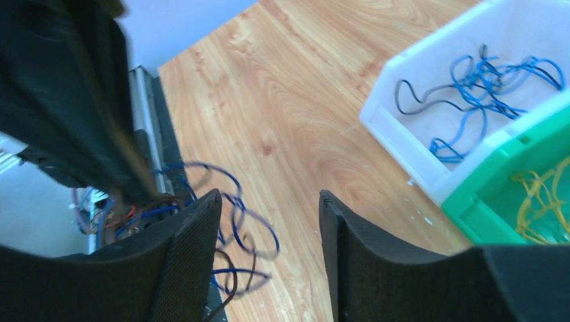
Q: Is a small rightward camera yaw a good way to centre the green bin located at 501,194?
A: yes
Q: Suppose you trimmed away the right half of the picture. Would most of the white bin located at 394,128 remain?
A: no
